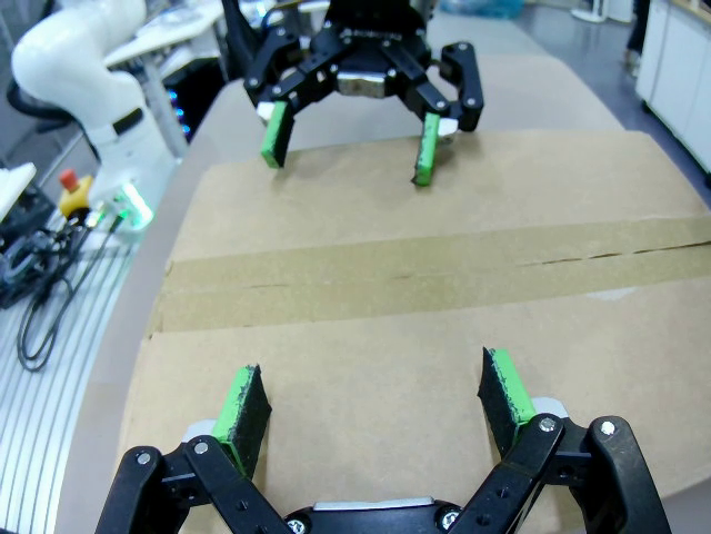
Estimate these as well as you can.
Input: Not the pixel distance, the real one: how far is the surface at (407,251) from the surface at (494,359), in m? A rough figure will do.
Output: That's roughly 0.09m.
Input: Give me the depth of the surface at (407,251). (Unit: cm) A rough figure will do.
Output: The depth is 20cm.
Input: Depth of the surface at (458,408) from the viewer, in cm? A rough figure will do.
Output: 14cm or so.
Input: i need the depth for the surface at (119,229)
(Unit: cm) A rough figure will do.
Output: About 60cm from the camera.
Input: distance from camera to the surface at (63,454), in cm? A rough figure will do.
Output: It's about 39cm away.
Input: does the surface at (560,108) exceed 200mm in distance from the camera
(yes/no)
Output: Yes.
